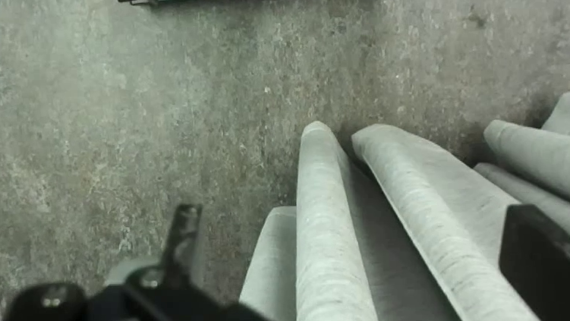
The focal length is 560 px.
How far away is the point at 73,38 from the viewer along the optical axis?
140.2 cm

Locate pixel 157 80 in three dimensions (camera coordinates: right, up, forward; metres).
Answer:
(-0.327, 0.204, 1.402)

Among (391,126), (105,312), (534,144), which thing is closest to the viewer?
(105,312)

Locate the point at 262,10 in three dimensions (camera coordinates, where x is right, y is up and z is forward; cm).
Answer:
(-5.5, 37.0, 136.5)

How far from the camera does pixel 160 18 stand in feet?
4.534

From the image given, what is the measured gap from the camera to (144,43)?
139.2cm

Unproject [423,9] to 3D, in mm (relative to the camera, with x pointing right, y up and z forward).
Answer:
(324, 358, 1346)

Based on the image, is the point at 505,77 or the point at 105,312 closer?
the point at 105,312

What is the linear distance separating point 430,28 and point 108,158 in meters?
0.869

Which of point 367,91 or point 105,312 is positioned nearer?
point 105,312

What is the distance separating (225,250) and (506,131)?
2.381 feet

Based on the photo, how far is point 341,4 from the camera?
1354 mm

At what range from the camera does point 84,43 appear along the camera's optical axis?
1.402 meters

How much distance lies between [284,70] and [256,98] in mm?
98

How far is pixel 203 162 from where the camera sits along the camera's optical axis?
1.422 metres

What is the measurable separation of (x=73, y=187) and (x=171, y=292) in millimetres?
1450

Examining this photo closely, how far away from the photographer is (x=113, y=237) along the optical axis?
57.62 inches

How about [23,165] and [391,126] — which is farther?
[23,165]

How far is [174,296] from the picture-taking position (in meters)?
0.109

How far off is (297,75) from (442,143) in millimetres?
388

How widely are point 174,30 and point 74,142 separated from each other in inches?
15.74

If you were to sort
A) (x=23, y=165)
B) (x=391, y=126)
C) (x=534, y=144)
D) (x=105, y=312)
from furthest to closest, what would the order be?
(x=23, y=165)
(x=391, y=126)
(x=534, y=144)
(x=105, y=312)

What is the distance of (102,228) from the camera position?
57.55 inches
